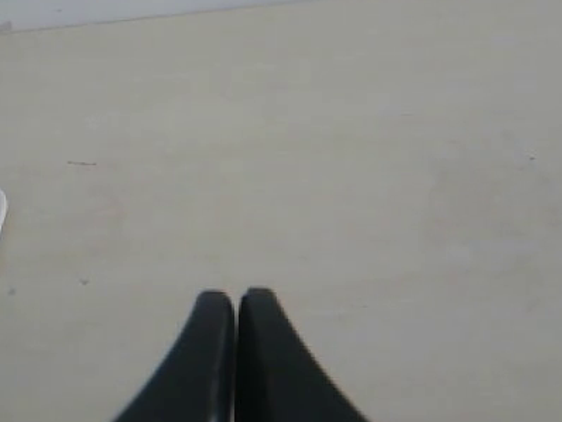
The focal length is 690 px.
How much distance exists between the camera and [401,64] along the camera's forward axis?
0.539 metres

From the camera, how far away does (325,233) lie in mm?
395

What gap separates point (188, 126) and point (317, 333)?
0.691ft

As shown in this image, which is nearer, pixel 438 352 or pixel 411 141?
pixel 438 352

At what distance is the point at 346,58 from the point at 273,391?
491 mm

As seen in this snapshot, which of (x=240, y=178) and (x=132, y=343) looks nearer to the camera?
(x=132, y=343)

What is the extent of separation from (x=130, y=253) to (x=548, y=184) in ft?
0.799

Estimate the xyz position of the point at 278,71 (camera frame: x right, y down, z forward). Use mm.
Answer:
(-2, -111, 547)

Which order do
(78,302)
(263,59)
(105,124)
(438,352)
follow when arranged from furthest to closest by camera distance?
(263,59) → (105,124) → (78,302) → (438,352)

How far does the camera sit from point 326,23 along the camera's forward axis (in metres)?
0.607

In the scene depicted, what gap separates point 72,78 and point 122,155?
0.135 m

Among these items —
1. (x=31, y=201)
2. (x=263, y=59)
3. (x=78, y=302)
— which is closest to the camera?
(x=78, y=302)

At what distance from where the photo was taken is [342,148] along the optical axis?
0.457 meters

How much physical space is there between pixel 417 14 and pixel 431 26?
0.092ft

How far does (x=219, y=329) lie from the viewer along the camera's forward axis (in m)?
0.101

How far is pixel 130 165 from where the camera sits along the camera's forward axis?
0.460 m

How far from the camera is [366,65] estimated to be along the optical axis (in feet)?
1.778

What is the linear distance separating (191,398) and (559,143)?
40.9 centimetres

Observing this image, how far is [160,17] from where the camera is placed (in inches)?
25.51

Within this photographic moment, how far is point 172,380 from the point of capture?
88mm

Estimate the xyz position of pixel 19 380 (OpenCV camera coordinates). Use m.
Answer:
(-0.124, 0.080, 0.331)

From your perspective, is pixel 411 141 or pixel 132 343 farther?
pixel 411 141

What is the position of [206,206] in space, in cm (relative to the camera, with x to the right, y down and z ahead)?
(-4.5, -0.3, 42.1)
